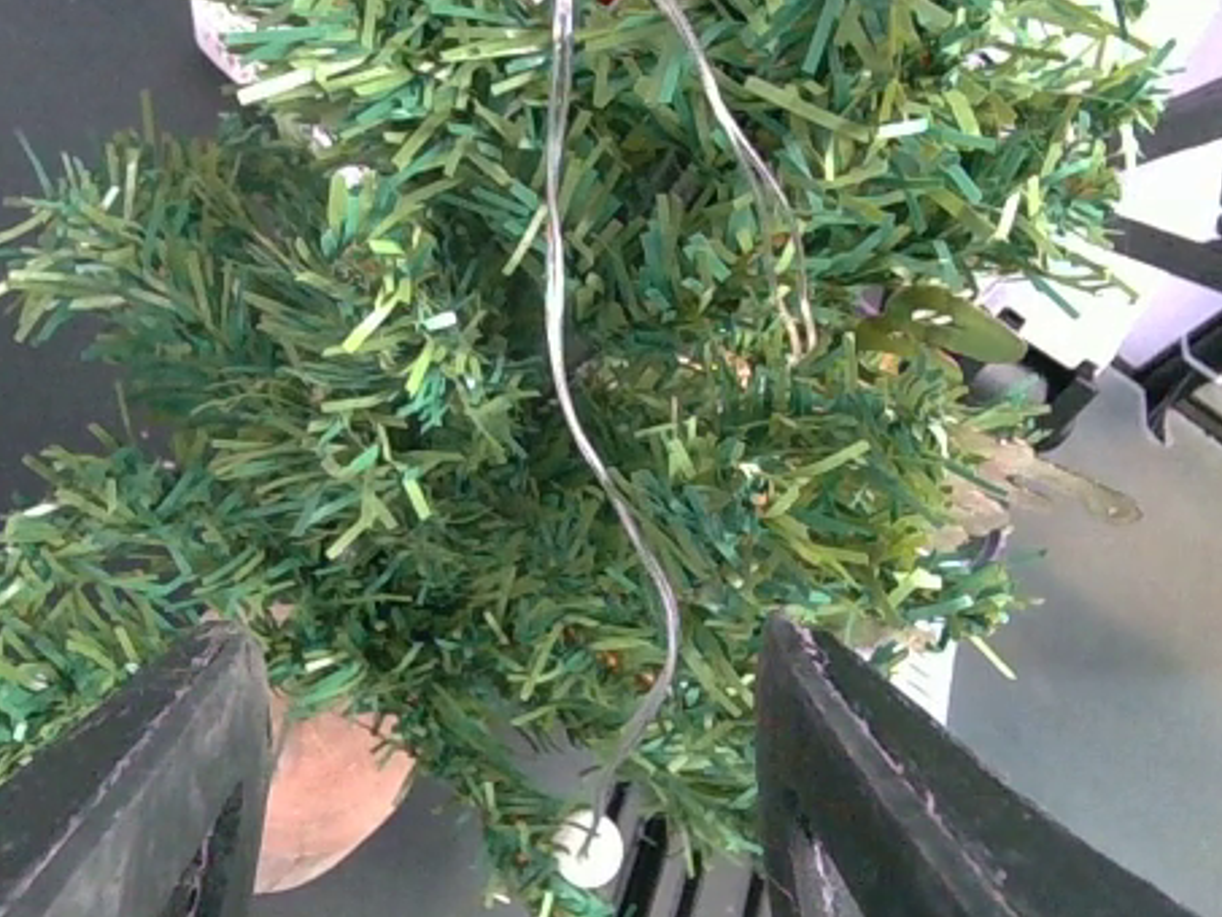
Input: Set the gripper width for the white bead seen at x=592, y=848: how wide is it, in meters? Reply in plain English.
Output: I'd say 0.015 m.
